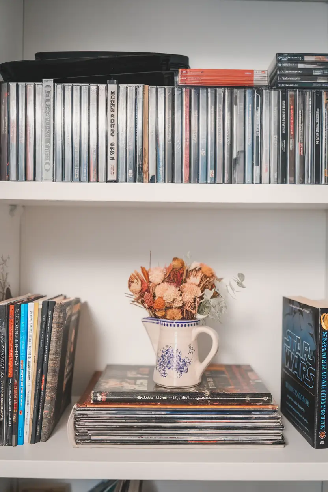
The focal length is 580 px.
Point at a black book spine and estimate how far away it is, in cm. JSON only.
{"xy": [179, 398], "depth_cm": 76.8}
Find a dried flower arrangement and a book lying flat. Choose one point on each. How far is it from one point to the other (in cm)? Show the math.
Dried flower arrangement: at (181, 290), depth ≈ 79.2 cm
Book lying flat: at (202, 394), depth ≈ 77.1 cm
Offset across the image ≈ 13.9 cm
Depth offset = 79.2 - 77.1 = 2.1 cm
Straight-line distance = √(offset across the image² + depth offset²) = √(13.9² + 2.1²) = 14.1 cm
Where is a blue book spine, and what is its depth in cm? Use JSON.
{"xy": [22, 373], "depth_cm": 76.9}
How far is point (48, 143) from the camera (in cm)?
77.3
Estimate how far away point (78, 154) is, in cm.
77.8
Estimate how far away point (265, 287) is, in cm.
93.3
